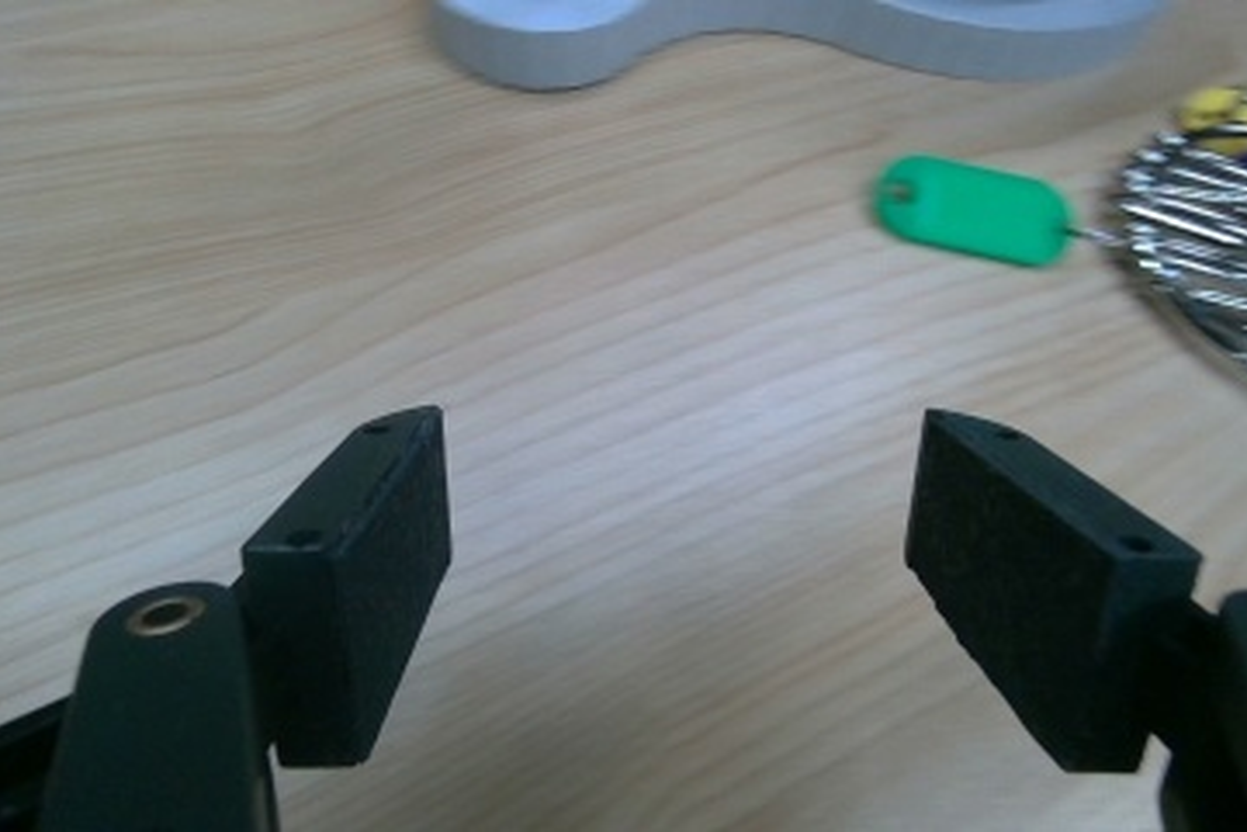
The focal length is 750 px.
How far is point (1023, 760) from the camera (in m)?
0.121
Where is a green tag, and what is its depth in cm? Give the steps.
Position in the image: (975, 209)
Opposite edges: (877, 188), (1070, 230)
Size in the image = sqrt((1070 - 877)^2 + (230 - 188)^2) = 198 px
Physical size: about 4.6 cm
Depth = focal length * physical size / size in the image = 750 * 4.6 / 198 = 17.4 cm
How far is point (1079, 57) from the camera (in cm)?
21.3
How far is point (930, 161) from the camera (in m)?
0.178
